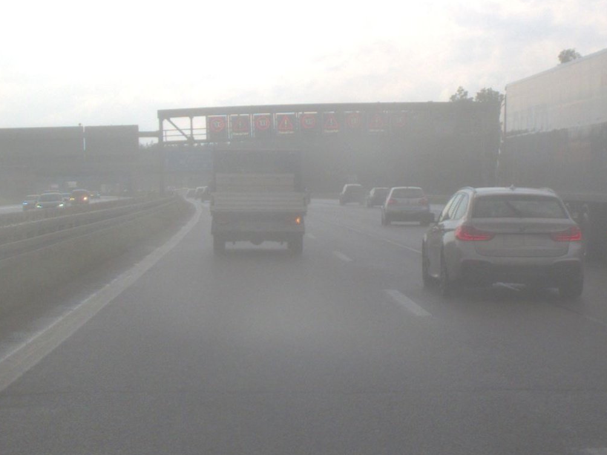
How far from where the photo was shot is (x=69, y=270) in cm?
3023

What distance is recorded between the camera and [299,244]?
142 feet

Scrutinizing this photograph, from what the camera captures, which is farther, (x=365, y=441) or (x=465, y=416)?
(x=465, y=416)

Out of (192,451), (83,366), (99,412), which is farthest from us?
(83,366)

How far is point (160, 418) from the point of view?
12.6 metres

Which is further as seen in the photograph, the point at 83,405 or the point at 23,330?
the point at 23,330

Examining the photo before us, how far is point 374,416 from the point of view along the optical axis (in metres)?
12.9

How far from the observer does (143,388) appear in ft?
47.7

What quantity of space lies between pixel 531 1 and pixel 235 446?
2580cm

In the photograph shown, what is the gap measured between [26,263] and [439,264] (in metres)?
6.68

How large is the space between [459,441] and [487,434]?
436mm

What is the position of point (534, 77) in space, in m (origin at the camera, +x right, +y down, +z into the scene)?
(4.02, -2.59, 36.18)

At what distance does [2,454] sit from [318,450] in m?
1.74

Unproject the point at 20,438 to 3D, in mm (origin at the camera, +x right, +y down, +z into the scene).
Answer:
(-1618, 1199, 11869)

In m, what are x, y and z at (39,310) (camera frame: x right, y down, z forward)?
(-2.90, 0.91, 22.75)

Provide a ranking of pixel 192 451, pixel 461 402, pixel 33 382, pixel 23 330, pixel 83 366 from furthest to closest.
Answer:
1. pixel 23 330
2. pixel 83 366
3. pixel 33 382
4. pixel 461 402
5. pixel 192 451

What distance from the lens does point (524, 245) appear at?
25374 millimetres

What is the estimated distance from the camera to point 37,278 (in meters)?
27.5

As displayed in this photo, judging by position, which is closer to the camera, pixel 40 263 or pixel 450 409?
pixel 450 409

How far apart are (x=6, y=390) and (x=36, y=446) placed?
3.15m

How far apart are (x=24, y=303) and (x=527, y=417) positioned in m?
12.0

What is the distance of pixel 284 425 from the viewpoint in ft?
40.4

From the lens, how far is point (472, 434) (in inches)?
468
